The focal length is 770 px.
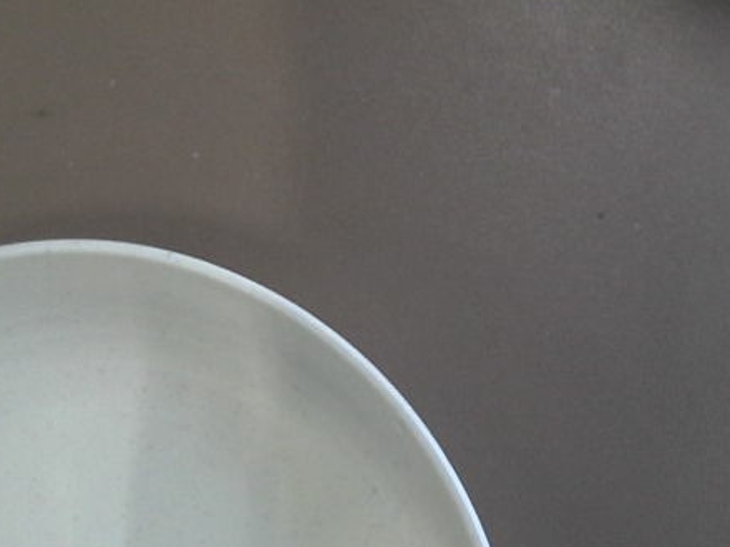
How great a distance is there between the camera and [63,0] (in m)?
0.221

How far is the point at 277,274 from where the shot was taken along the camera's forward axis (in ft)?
0.646

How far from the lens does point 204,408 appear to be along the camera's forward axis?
0.632 ft

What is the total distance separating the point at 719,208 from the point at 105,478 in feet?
0.544

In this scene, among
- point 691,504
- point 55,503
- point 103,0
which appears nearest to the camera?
point 691,504

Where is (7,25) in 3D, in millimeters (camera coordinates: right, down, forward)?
(-100, -69, 222)

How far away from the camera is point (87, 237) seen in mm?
207

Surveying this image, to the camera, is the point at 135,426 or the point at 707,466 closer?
the point at 707,466

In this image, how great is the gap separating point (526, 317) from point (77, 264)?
0.358 ft

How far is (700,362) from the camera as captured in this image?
0.583ft

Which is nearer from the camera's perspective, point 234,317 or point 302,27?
point 234,317

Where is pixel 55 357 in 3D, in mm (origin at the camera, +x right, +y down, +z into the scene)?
(-79, 21, 199)

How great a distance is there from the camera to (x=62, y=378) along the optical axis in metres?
0.199

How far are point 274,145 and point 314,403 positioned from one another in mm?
69

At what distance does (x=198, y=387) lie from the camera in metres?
0.193

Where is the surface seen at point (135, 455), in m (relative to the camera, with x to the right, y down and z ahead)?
(-0.057, 0.046, 0.194)

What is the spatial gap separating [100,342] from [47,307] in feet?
0.050

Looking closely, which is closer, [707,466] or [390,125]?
[707,466]

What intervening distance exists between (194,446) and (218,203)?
0.063 m

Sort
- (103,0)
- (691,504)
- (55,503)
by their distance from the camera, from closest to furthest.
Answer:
1. (691,504)
2. (55,503)
3. (103,0)

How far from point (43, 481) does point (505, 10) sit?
16.9cm

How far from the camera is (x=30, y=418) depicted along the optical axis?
7.83 inches

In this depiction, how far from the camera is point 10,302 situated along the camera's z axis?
193mm
